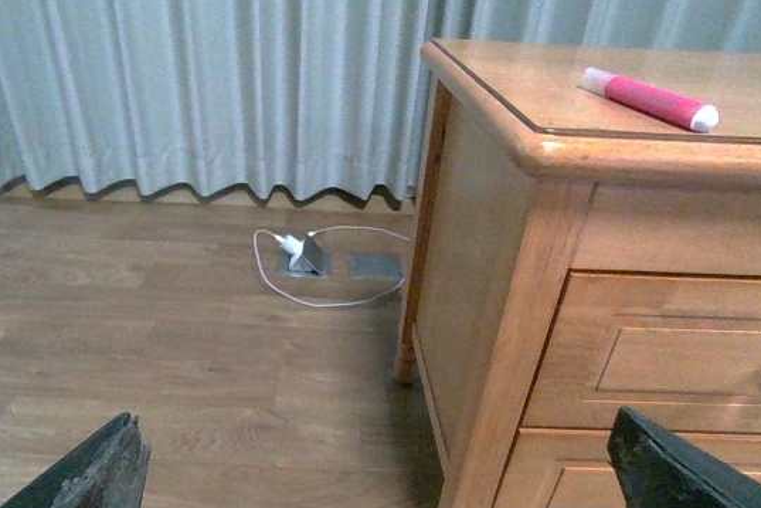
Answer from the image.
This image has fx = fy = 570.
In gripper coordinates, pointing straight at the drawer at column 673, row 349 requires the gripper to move down.
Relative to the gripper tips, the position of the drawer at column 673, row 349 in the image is higher.
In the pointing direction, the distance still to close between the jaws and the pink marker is 29.3 centimeters.
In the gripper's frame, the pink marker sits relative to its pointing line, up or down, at 0.9 centimeters up.
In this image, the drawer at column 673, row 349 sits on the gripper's right.
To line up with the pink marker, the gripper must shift right.
